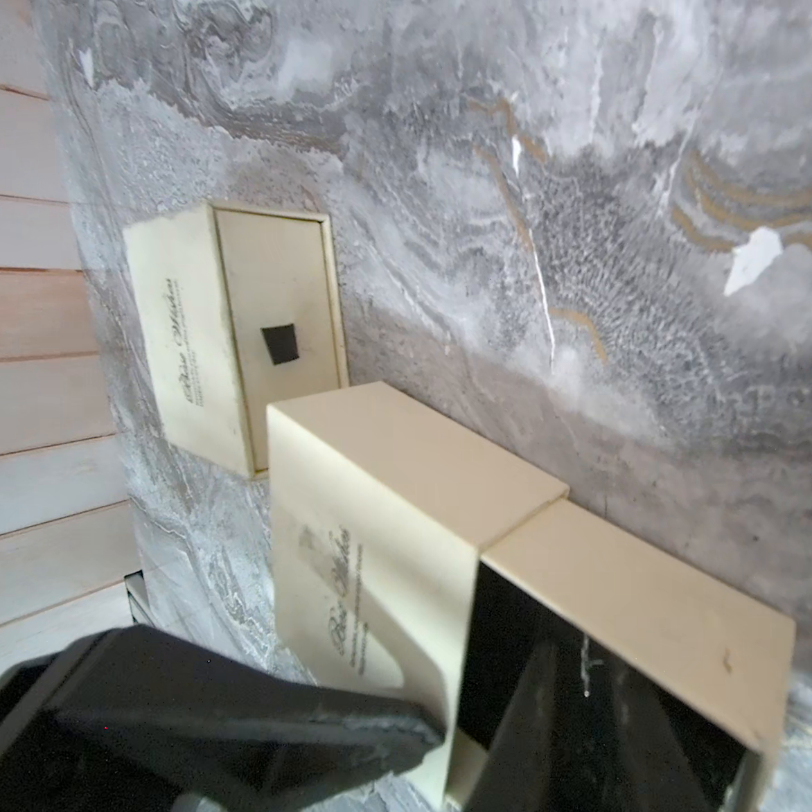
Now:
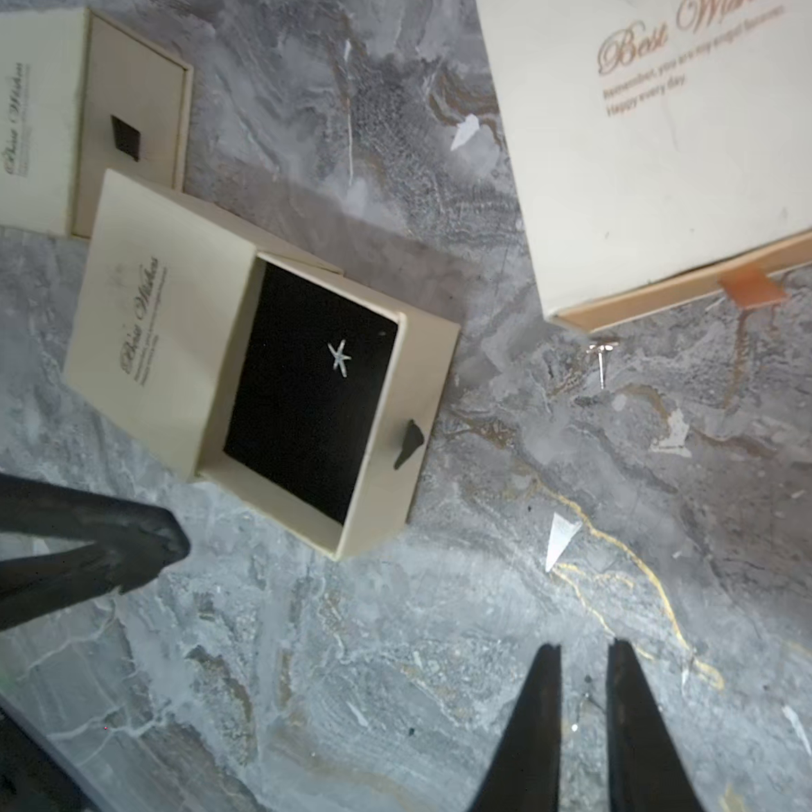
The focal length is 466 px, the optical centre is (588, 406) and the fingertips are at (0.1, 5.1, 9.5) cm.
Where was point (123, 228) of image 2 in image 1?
[302, 490]
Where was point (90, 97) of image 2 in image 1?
[236, 311]
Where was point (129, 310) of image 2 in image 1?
[327, 580]
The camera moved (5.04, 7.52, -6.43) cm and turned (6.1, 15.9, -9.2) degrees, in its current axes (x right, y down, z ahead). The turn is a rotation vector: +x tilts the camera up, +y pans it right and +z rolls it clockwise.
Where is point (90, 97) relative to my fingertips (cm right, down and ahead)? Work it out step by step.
Match in image 1: (236, 311)
Lens distortion: small, but non-square pixels can throw off triangulation
Estimated depth ≈ 17.4 cm
Right of the camera ≈ -18.7 cm
Down from the camera ≈ -10.8 cm
From the fingertips = (right, down, depth) - fingertips = (-18.7, -10.8, 17.4) - (0.1, 5.1, 9.5) = (-18.8, -15.9, 7.9) cm
Would the fingertips close on that exact spot? no
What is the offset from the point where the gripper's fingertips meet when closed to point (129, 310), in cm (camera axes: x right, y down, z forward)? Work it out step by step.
Match in image 1: (327, 580)
Lens distortion: small
With the camera's turn undone = (327, 580) rotated by (-6.1, -15.9, 9.2) degrees = (58, 622)
Shift in y = 622 - 310 = 312 px
Pixels from centre = 622 - 406 = 216 px
Depth = (focal length * move down - pixels from centre * move ahead) / shift = (466 * 7.52 - 216 * (-6.43)) / 312 = (3504.32 - (-1388.88)) / 312 = 4893.2 / 312 = 15.7 cm
Right of the camera ≈ -15.5 cm
Down from the camera ≈ -3.0 cm
From the fingertips = (right, down, depth) - fingertips = (-15.5, -3.0, 15.7) - (0.1, 5.1, 9.5) = (-15.6, -8.1, 6.2) cm
Would the fingertips close on that exact spot? no
